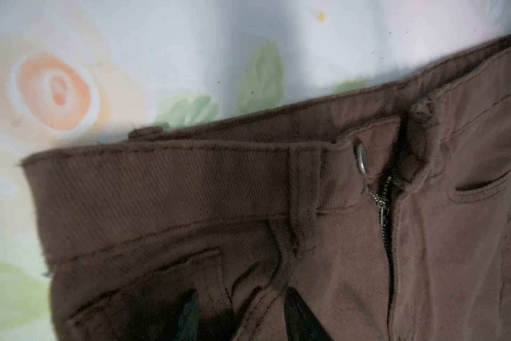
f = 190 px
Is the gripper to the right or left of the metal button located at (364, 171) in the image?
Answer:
left
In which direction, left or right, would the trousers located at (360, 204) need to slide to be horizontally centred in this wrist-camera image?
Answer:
left
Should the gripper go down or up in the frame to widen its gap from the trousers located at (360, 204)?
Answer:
down
